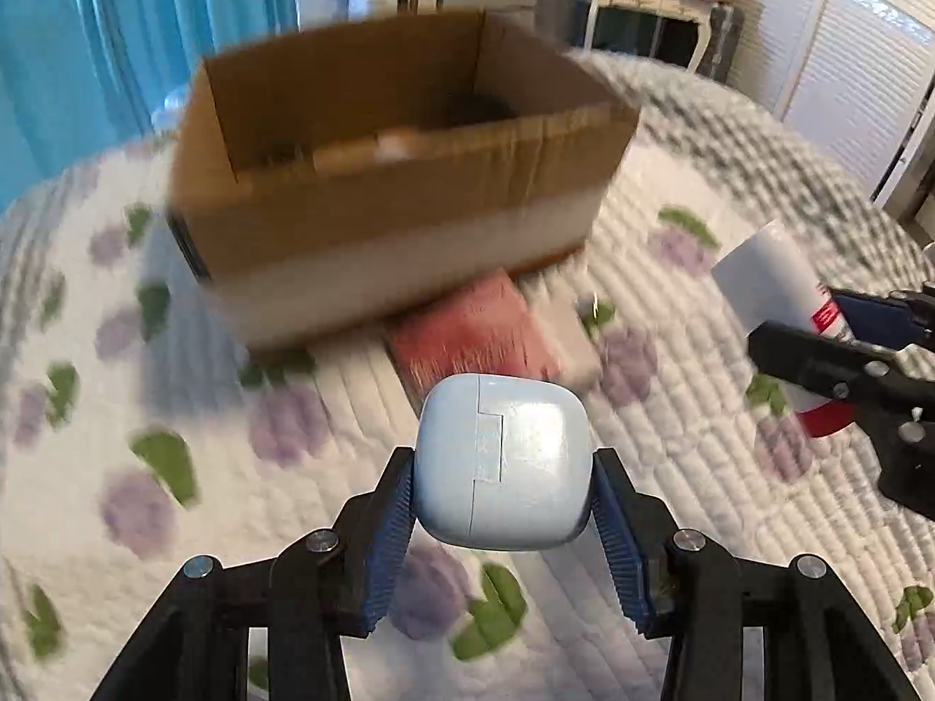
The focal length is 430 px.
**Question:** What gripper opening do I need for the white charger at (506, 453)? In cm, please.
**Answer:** Roughly 4 centimeters

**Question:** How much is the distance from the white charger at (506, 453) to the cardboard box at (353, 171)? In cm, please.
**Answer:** Roughly 11 centimeters

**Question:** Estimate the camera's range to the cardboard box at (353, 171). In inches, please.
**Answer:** Roughly 5 inches

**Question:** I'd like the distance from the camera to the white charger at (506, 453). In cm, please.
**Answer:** Roughly 10 centimeters

